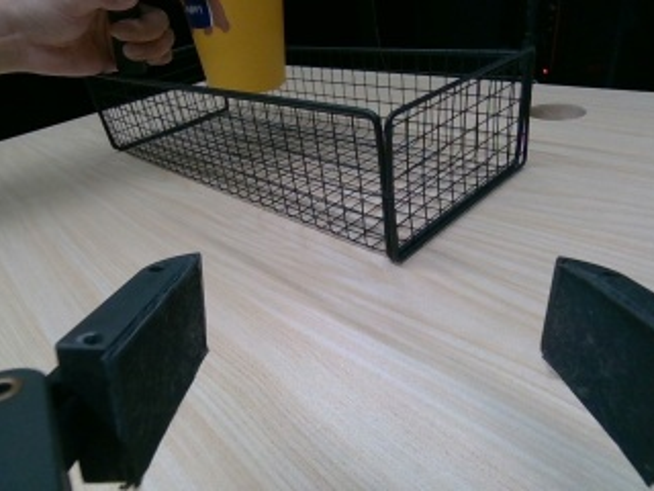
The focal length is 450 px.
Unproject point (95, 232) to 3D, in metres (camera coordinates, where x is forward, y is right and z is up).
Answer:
(0.310, -0.162, 0.009)

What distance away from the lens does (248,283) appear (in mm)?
234

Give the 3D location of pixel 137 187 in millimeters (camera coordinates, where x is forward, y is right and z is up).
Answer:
(371, -157, 49)

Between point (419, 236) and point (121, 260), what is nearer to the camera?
point (419, 236)

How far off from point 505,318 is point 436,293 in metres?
0.033

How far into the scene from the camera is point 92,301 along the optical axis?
0.785 feet

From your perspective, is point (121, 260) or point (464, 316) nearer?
point (464, 316)

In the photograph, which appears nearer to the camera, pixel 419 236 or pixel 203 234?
pixel 419 236

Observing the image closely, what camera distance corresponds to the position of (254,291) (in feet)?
0.746

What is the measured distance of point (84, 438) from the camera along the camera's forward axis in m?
0.064

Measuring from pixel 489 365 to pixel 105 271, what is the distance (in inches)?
8.59

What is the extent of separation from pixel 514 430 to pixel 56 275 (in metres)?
0.259

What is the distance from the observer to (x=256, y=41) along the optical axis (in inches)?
11.89

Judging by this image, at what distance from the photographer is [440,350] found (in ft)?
0.580

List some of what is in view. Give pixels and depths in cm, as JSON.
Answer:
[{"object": "cup", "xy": [246, 48], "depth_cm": 30.2}, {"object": "basket", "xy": [389, 162], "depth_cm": 19.8}]

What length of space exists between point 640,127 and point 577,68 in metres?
1.581

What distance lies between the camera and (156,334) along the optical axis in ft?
0.238

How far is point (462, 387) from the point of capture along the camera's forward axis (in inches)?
6.34
